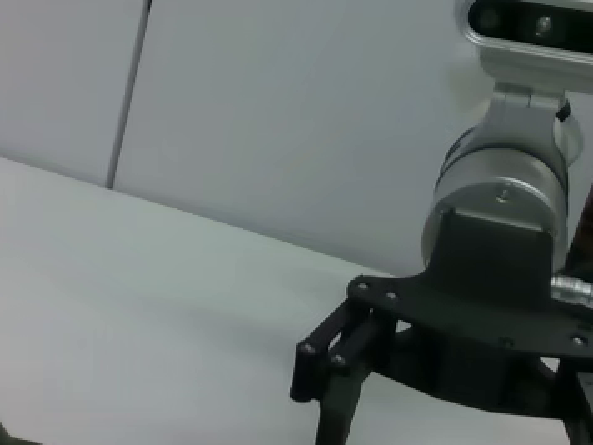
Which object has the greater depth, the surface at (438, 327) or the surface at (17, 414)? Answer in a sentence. My answer is the surface at (17, 414).
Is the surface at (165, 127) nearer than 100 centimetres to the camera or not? yep
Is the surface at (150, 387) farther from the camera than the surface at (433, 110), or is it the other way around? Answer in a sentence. The farther one is the surface at (433, 110).
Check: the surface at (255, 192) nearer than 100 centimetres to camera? yep
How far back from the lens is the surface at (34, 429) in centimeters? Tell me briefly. About 47 centimetres.
